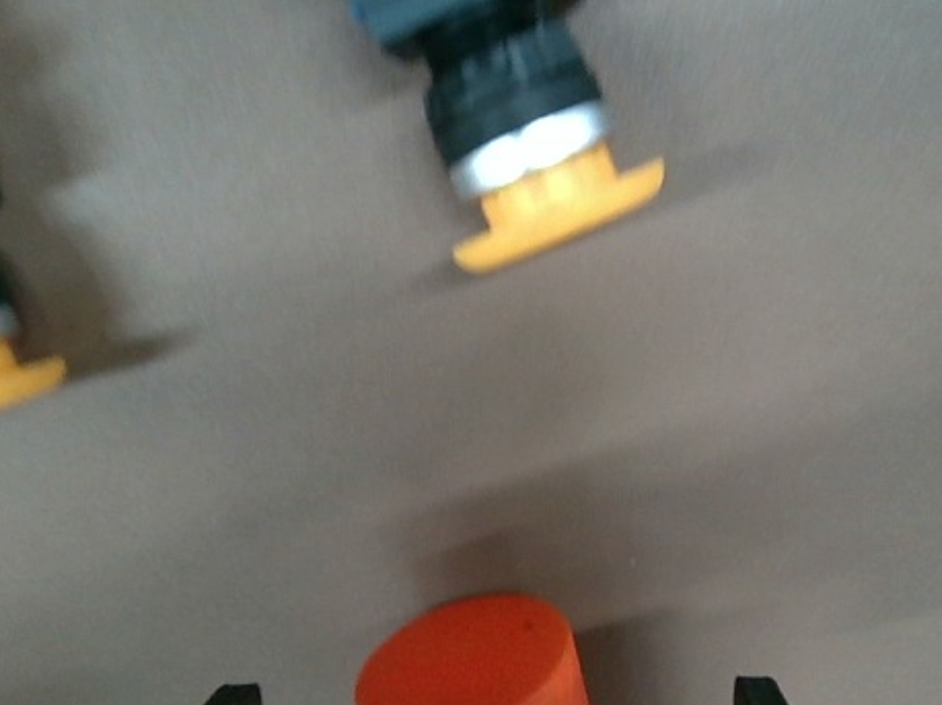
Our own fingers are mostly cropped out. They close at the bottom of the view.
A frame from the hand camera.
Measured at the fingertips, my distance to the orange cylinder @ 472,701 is 1.7 centimeters.
